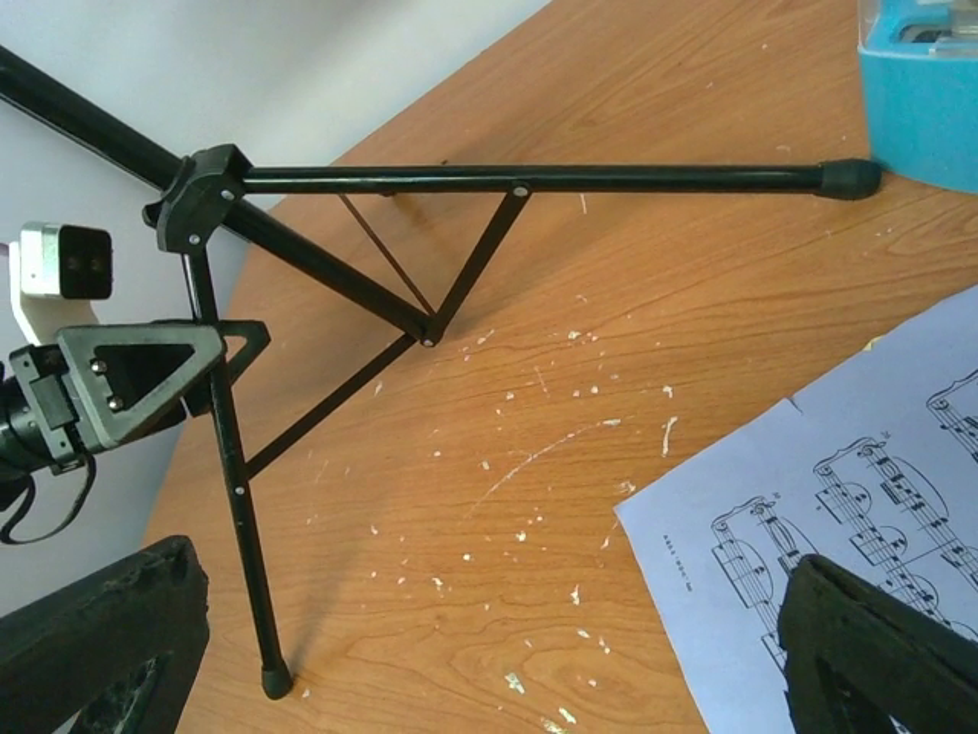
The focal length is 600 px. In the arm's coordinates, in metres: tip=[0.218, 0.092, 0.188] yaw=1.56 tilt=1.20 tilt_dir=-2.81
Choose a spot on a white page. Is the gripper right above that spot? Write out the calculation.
White page: pixel (850, 473)
Where the gripper would land: (837, 673)
Gap right in the image ≈ 0.026 m
Gap up in the image ≈ 0.067 m
Image right, in the arm's axes = (cos(yaw), sin(yaw)) = (cos(1.56), sin(1.56)) = (0.011, 1.000)
Image up, in the arm's axes = (-sin(yaw), cos(yaw)) = (-1.000, 0.011)
Move = gap right · image right + gap up · image up = 0.026 · (0.011, 1.000) + 0.067 · (-1.000, 0.011) = (-0.067, 0.027) m
Target = tip + move = (0.218, 0.092) + (-0.067, 0.027) = (0.151, 0.119) m
Distance to move = √((-0.067)² + 0.027²) = 0.072 m
Lined up (within 0.02 m)? 0.072 ≥ 0.02, so no
